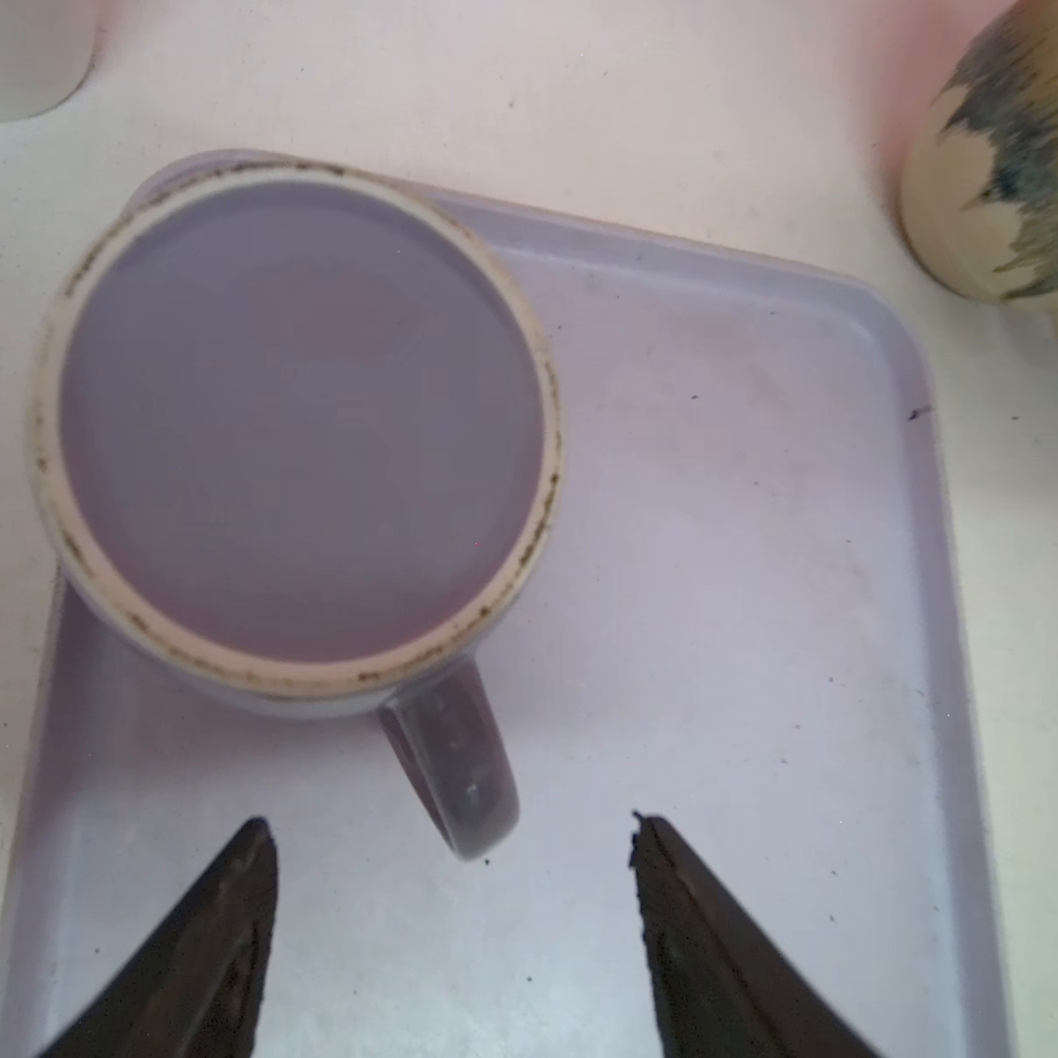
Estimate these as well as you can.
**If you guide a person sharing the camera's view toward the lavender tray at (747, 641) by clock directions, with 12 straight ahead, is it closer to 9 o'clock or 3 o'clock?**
3 o'clock

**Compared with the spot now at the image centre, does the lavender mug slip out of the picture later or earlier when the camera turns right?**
Earlier

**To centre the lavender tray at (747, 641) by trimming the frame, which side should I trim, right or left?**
Left

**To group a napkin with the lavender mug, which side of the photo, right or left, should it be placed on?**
Left

